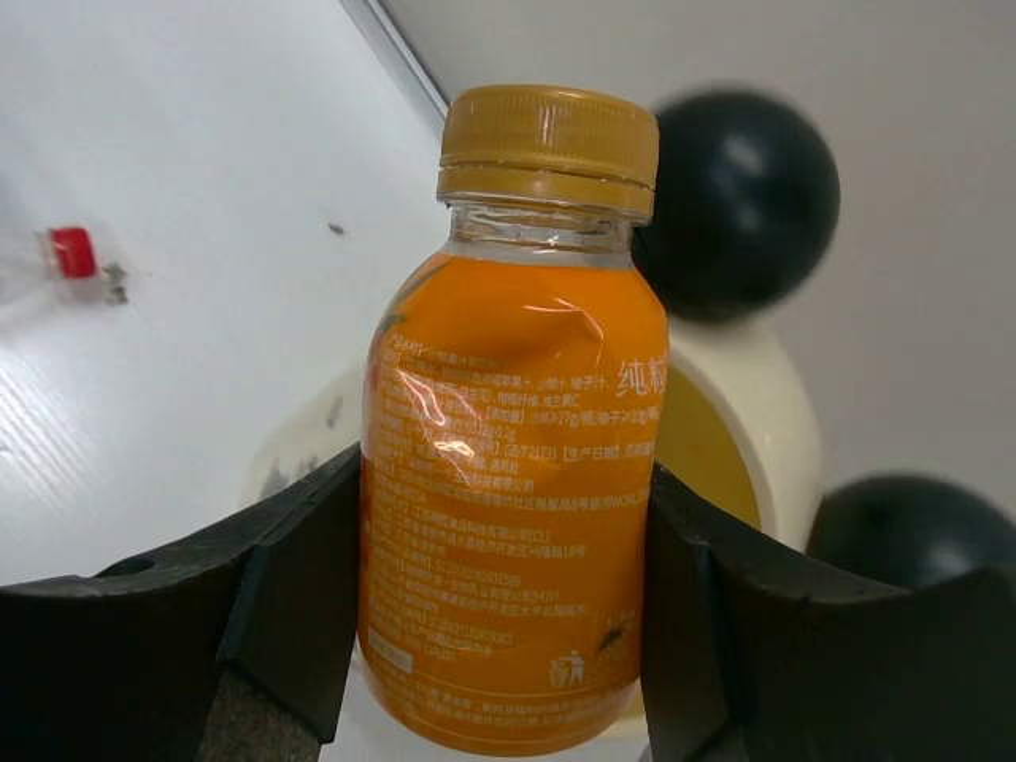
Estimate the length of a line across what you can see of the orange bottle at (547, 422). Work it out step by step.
Physical size ≈ 5.1 cm
Edge pixels: (364, 406), (655, 433)
Apparent size = √((655 − 364)² + (433 − 406)²) = 292 px
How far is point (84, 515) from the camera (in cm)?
37.5
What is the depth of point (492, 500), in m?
0.10
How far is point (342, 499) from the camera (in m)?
0.12
